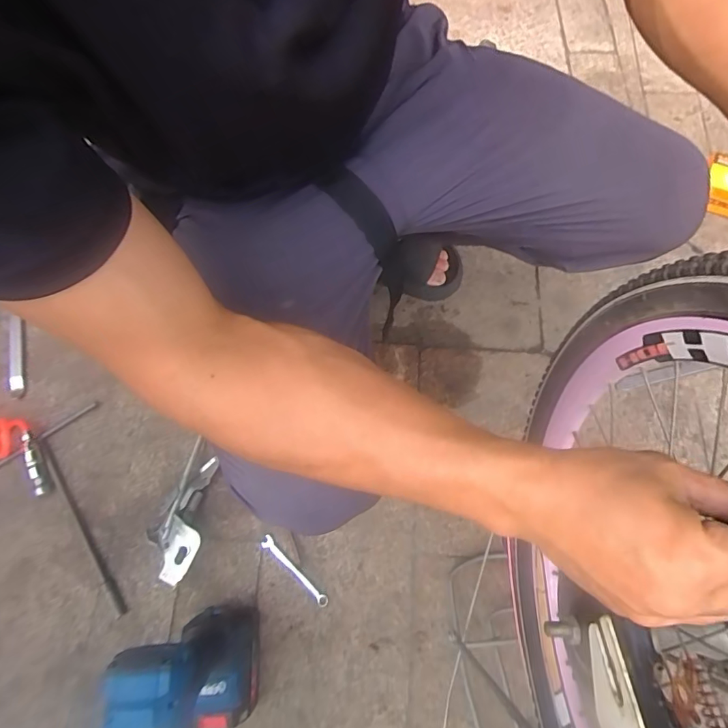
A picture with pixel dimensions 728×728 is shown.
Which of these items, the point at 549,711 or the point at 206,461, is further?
the point at 206,461

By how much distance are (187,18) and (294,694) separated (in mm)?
628

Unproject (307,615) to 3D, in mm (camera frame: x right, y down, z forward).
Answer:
(-69, 308, 563)

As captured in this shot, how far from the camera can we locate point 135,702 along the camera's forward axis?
0.329 metres

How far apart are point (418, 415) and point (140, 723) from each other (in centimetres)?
30.4

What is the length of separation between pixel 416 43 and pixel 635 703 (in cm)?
51.2

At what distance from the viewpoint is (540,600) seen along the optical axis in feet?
1.564

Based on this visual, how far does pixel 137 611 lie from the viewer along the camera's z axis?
1.815ft

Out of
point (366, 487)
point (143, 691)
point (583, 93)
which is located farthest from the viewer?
point (583, 93)

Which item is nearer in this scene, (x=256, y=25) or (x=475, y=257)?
(x=256, y=25)

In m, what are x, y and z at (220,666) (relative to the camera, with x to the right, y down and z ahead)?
(-0.142, 0.299, 0.455)

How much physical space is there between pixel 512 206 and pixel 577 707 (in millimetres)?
454

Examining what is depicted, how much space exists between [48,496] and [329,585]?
1.244ft

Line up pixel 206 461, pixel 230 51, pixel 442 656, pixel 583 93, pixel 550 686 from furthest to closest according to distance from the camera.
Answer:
1. pixel 206 461
2. pixel 442 656
3. pixel 550 686
4. pixel 583 93
5. pixel 230 51

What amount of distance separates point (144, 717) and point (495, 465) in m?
0.313

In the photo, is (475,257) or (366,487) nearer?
(366,487)

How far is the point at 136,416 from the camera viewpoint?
65.1cm

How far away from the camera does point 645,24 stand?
25.9 centimetres

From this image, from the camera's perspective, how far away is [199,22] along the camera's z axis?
0.196 metres

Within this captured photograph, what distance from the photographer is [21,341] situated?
0.692 m

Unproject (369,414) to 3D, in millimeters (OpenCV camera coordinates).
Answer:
(3, 28, 253)

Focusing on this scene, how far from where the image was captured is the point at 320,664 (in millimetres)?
544

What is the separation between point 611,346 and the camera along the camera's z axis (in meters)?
0.362
